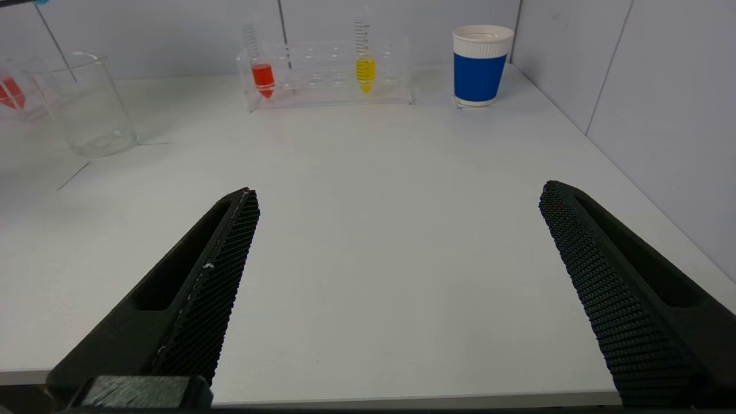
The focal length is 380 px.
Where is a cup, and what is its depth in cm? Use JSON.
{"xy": [481, 41], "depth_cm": 45.8}
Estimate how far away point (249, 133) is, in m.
0.485
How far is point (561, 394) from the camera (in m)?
0.207
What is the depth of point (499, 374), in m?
0.218
